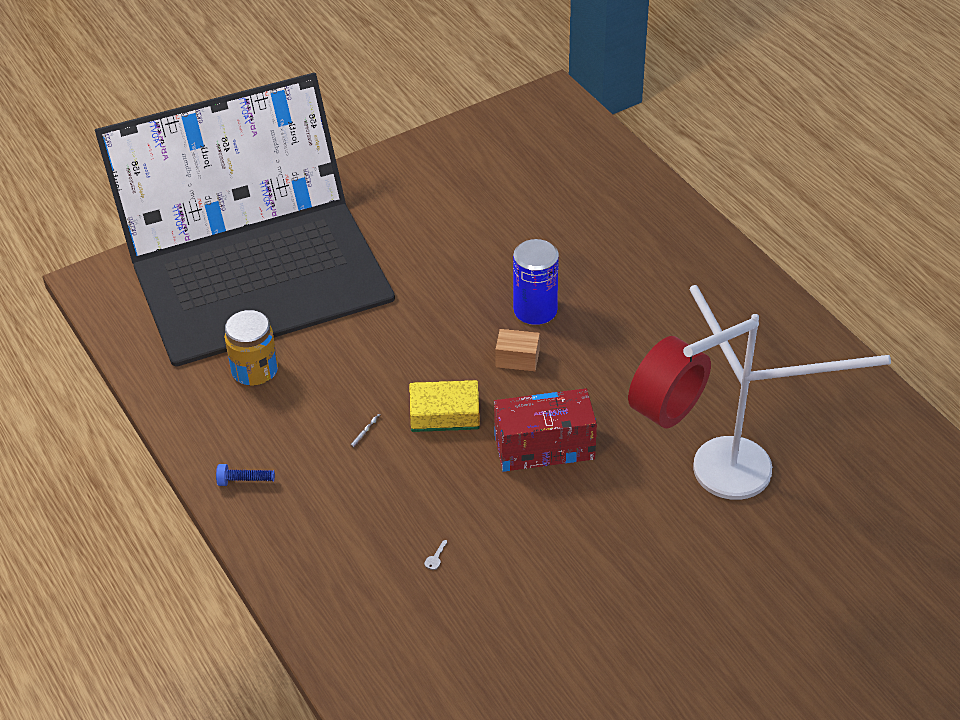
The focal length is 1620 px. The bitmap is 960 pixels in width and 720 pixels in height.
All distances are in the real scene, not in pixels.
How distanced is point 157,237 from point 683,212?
2.750 feet

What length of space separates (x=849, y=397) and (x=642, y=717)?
2.029 ft

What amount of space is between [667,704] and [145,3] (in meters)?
3.151

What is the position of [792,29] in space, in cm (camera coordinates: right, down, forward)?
(85.0, -89.9, 441.2)

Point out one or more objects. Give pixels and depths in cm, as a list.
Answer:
- key [435, 558]: 214.9 cm
- can [535, 281]: 237.6 cm

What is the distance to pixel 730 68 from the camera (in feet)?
14.098

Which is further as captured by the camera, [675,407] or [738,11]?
[738,11]

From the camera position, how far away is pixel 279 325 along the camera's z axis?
8.003 feet

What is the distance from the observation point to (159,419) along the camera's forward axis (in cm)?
233.0

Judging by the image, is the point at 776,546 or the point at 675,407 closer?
the point at 675,407

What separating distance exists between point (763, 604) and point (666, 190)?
32.20 inches

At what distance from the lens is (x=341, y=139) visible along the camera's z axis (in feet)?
13.524

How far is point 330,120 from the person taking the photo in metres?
4.176

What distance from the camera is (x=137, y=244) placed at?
253.2cm

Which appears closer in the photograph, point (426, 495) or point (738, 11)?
point (426, 495)

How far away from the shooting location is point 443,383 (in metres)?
2.318

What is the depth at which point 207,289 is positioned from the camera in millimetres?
2494

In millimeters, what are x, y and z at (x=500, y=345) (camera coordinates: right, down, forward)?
(30, -21, 2366)
